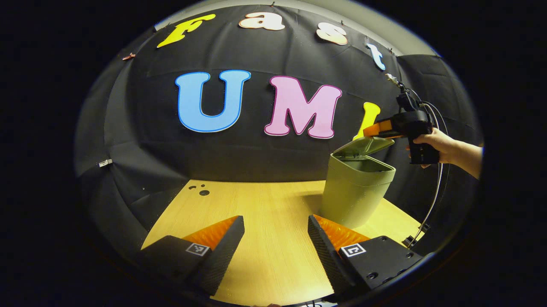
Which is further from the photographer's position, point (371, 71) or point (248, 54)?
point (371, 71)

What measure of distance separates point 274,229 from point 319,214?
0.208 m

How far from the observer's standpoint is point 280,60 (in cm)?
44.8

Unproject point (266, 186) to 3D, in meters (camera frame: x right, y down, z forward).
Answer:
(-0.045, 0.182, 0.735)

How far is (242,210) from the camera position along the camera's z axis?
20.39 inches

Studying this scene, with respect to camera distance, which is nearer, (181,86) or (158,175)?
(181,86)

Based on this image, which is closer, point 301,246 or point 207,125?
point 301,246

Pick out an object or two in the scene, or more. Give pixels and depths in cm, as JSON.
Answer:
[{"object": "bin", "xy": [357, 192], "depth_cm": 33.8}, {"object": "table", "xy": [265, 238], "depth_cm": 37.5}]

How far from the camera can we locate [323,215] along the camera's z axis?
48.1 centimetres

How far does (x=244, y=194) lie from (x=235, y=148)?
0.258 m

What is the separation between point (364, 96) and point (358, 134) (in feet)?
0.842

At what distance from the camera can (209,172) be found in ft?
2.184

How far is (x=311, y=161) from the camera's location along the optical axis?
0.707 meters

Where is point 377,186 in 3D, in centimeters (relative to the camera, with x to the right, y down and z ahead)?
(31.4, 10.2, 32.8)

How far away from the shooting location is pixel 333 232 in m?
0.100

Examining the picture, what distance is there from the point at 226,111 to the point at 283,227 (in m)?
0.554

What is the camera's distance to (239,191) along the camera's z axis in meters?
0.662

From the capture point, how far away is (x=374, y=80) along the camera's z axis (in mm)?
524
